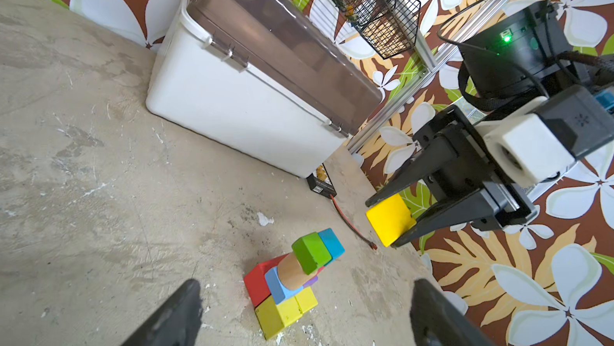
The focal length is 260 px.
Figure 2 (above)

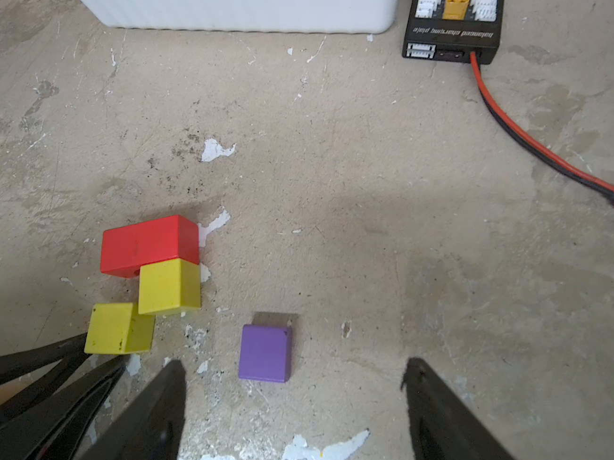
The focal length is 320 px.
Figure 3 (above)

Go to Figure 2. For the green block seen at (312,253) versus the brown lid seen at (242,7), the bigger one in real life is the brown lid.
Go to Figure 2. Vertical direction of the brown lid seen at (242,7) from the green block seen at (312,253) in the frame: up
